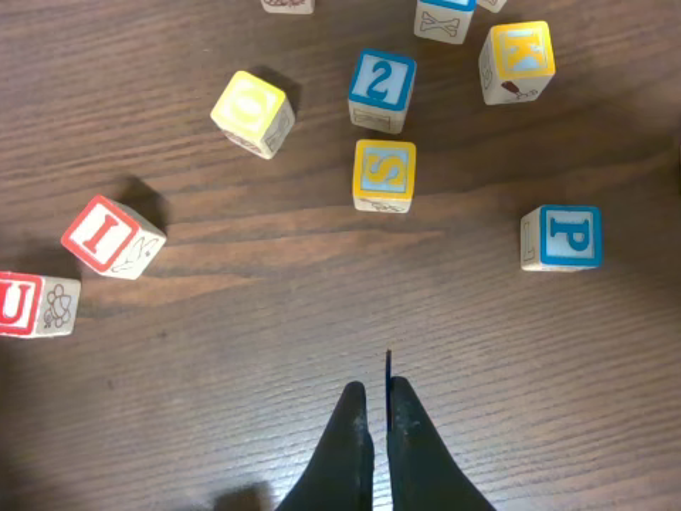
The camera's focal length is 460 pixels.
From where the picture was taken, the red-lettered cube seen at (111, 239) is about 8.8 in away.
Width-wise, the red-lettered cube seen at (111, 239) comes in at 1.6 in.
